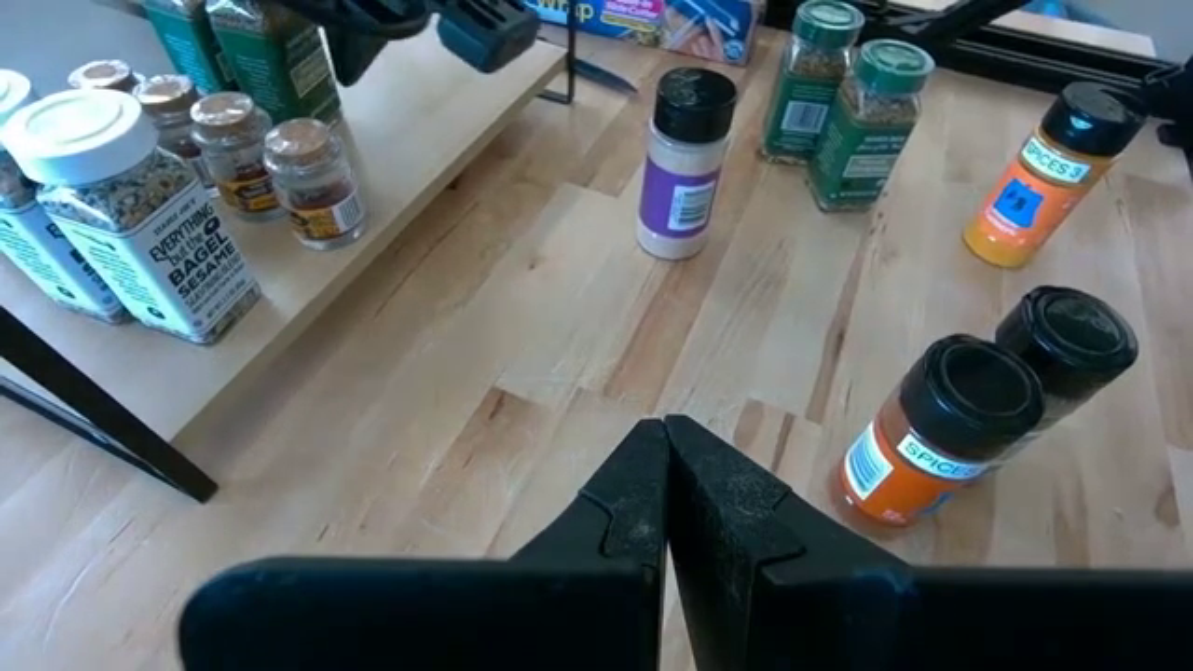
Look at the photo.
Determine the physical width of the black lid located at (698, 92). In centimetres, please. Roughly 4.1 centimetres.
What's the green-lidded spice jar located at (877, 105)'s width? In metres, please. Roughly 0.052 metres.
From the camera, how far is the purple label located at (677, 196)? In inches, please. Roughly 14.3 inches.
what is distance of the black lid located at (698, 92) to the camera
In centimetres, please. Roughly 33.1 centimetres.
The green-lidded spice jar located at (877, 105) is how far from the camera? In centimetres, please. Roughly 37.9 centimetres.
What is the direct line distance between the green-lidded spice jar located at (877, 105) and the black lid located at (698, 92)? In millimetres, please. Roughly 131 millimetres.
